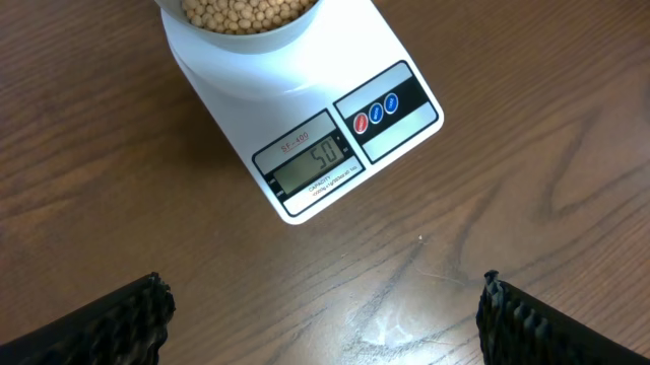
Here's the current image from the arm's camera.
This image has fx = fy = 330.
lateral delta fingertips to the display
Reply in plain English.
Around 0.3 centimeters left.
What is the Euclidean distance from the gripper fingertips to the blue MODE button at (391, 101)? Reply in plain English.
19.3 centimeters, roughly.
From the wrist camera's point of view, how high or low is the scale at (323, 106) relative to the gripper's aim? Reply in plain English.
Move 1.4 centimeters up.
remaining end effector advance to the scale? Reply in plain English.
About 17.7 centimeters.
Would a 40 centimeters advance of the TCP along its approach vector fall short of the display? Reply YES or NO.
NO
